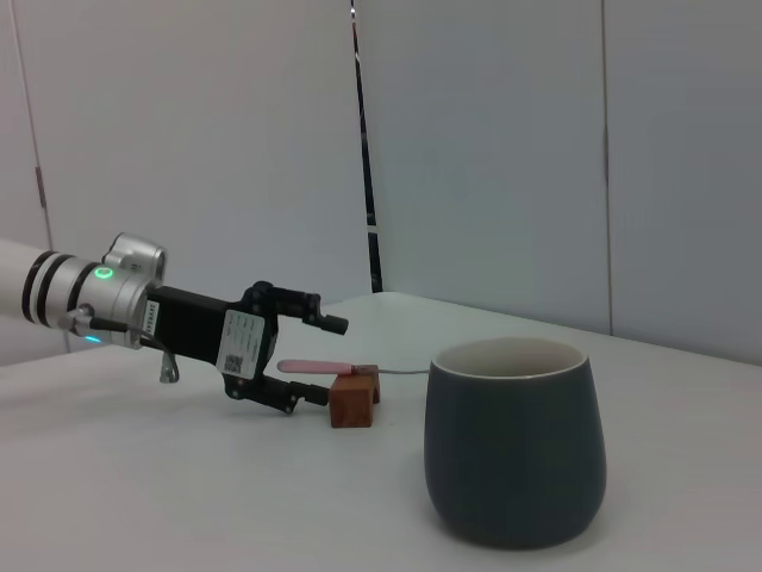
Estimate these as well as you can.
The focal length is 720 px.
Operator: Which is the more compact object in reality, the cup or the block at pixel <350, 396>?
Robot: block
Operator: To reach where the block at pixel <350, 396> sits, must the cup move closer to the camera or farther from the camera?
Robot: farther
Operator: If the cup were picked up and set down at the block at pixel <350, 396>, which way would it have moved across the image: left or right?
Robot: left
